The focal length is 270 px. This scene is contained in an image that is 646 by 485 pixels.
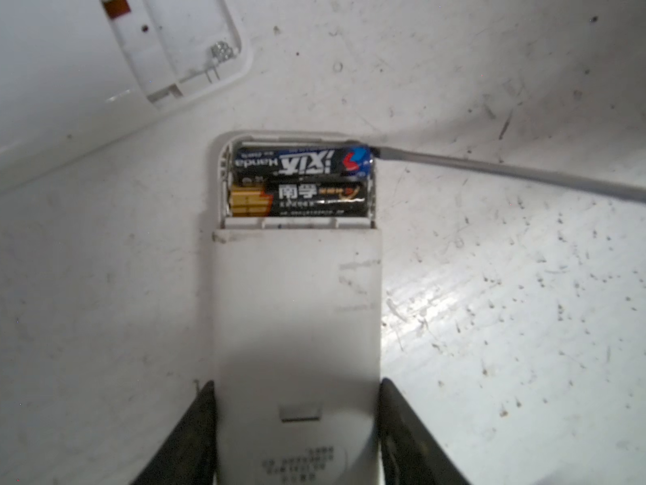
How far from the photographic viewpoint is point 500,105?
0.11m

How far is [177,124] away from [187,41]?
2.4 cm

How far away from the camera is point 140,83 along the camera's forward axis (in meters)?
0.07

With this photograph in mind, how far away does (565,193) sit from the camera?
4.47 inches

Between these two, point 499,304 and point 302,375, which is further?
point 499,304

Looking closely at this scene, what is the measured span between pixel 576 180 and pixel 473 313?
0.203 ft

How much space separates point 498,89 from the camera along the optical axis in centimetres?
10.6

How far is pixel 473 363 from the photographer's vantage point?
0.11m

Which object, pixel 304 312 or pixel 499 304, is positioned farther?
pixel 499 304

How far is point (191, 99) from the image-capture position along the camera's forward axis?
8.4cm

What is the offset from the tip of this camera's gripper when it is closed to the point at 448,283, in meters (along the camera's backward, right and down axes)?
(-0.012, 0.056, -0.035)

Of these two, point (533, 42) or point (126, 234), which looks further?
point (533, 42)

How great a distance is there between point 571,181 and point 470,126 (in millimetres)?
45

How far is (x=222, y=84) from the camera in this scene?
8.6cm

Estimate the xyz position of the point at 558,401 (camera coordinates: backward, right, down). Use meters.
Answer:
(-0.117, 0.090, 0.058)

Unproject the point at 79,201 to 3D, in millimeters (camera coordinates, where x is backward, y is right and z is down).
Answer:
(-84, -83, -13)

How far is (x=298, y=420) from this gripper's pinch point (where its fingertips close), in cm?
1.0

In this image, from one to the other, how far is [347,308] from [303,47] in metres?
0.08

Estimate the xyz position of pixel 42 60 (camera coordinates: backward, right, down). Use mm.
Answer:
(-67, -78, -47)

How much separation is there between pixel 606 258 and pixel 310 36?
0.14 metres

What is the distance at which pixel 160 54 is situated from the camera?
7.5cm

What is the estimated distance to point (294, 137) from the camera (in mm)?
94

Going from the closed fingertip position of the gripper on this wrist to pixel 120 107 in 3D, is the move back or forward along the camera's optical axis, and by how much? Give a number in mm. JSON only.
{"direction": "back", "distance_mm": 21}

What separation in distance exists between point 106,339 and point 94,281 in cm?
1.9

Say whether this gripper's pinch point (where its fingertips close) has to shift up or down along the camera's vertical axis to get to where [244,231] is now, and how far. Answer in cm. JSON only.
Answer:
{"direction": "up", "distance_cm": 5.2}
